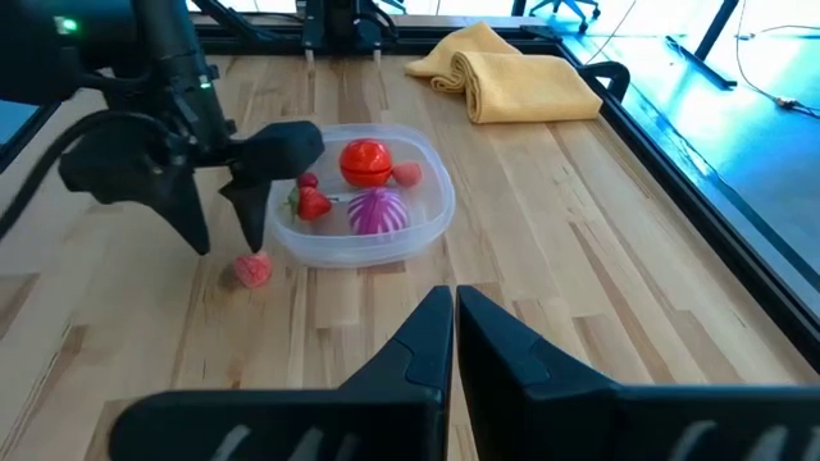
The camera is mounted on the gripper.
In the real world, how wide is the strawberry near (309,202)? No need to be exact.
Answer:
Maybe 3 cm.
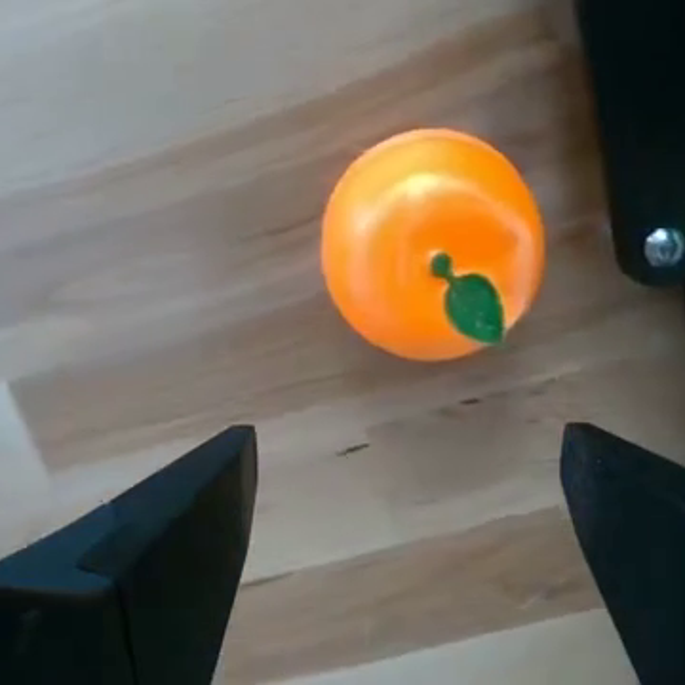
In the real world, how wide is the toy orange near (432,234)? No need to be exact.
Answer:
Maybe 5 cm.
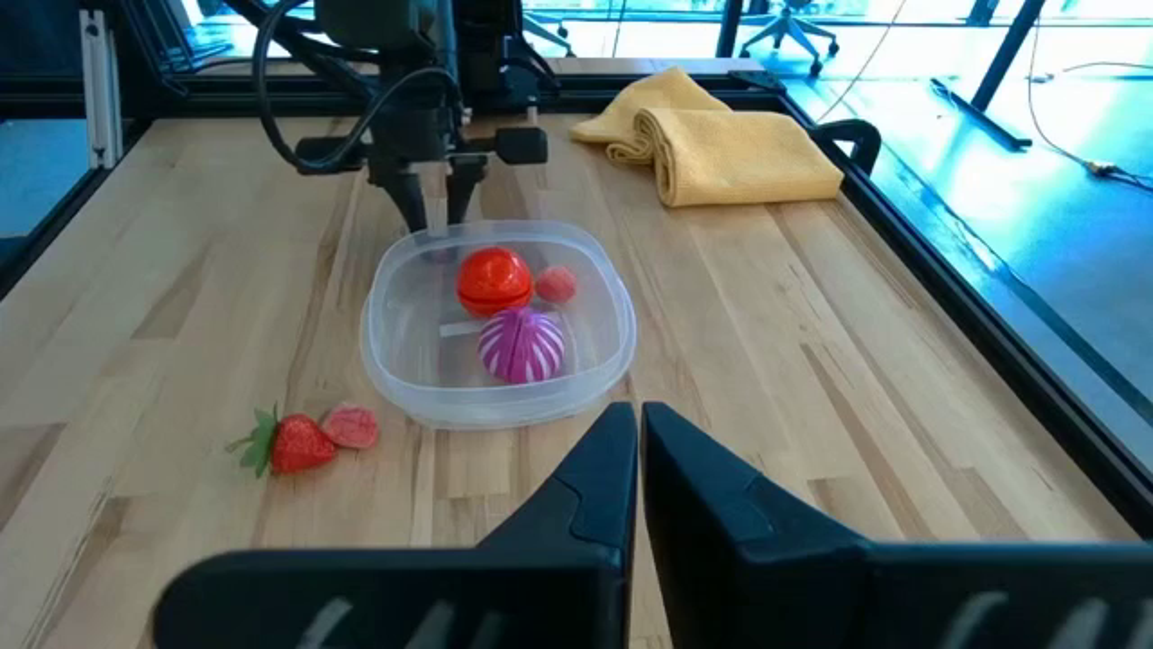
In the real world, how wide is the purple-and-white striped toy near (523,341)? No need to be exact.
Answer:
Maybe 6 cm.
